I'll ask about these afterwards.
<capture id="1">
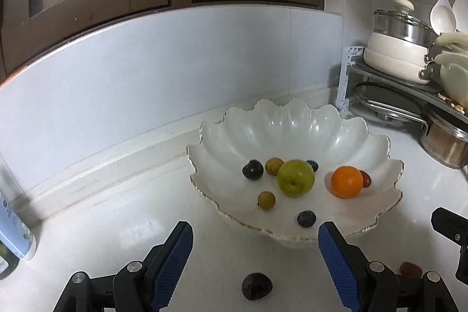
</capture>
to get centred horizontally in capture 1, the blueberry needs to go left.
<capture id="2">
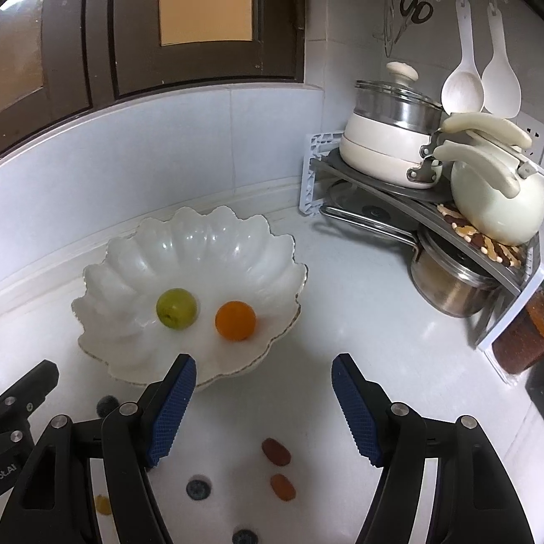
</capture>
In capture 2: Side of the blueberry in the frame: left.
